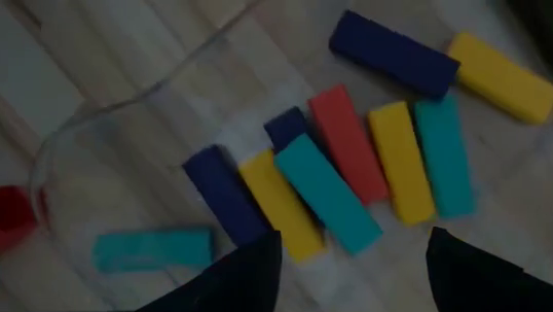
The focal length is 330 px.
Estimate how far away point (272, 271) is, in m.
0.093
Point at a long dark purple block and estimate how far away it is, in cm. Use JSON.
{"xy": [365, 41], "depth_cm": 19.3}
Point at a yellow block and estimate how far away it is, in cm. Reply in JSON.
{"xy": [520, 92], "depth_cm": 20.0}
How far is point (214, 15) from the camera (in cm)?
21.3
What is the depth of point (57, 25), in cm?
21.5
